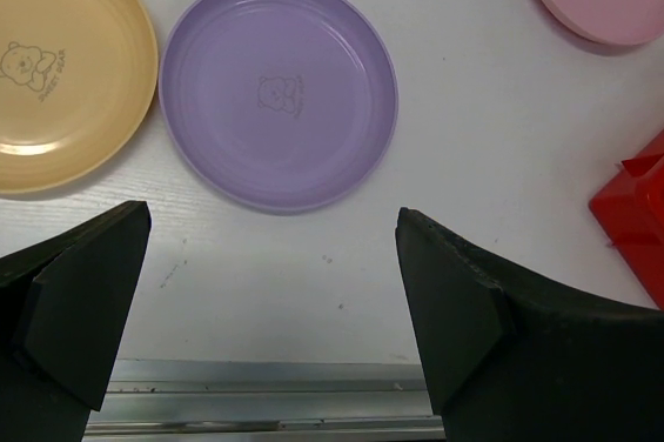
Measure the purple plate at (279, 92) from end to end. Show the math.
Actual size ≈ 20.2 cm
Opposite edges: (181, 20), (375, 165)
Size in the image = √((375 - 181)² + (165 - 20)²) = 242 px
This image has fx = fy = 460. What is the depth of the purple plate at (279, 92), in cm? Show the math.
Depth = focal length × actual size / size in the image = 460 × 20.2 / 242 = 38.4 cm
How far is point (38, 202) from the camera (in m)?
0.34
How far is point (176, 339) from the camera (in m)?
0.35
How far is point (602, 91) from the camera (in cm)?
48.1
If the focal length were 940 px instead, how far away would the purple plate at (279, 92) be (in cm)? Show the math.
Depth = focal length × actual size / size in the image = 940 × 20.2 / 242 = 78.5 cm
